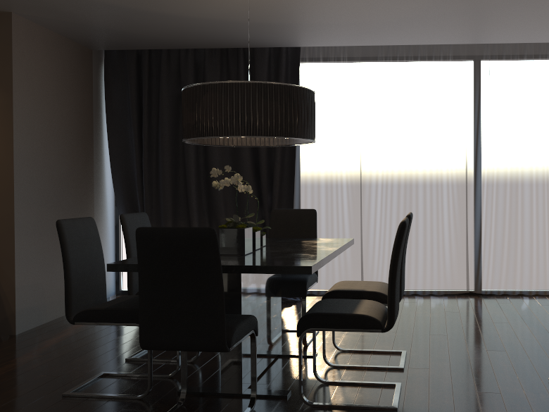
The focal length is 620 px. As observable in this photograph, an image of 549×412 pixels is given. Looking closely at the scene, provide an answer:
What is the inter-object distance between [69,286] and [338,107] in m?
3.63

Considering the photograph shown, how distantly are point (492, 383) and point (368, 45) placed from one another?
354 cm

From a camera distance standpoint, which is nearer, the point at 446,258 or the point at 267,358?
the point at 267,358

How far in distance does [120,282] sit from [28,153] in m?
2.09

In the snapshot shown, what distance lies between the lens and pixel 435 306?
5.77 meters

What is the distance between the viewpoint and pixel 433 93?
6265 mm

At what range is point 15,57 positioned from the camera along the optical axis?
5.09 metres

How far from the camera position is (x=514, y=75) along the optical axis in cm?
612

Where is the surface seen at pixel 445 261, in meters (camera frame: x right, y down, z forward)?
(1.78, 0.58, 6.30)

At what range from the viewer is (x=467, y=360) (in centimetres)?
395

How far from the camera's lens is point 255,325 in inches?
127

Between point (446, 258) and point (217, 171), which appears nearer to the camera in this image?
point (217, 171)

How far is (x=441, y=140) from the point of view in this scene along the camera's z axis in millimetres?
6276

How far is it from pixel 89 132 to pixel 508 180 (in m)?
4.22

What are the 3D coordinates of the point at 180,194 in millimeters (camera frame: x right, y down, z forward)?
(-952, -124, 6516)

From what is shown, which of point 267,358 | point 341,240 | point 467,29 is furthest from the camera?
point 467,29

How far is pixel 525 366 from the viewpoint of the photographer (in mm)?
3756

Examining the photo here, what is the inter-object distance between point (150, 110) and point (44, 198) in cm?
153

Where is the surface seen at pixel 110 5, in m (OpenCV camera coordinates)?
(-1.21, -1.50, 4.79)

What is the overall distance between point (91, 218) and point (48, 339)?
4.96ft

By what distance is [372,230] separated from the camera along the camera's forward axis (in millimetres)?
6367

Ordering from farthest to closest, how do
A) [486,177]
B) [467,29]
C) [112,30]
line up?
[486,177], [112,30], [467,29]

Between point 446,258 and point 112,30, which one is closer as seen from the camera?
point 112,30
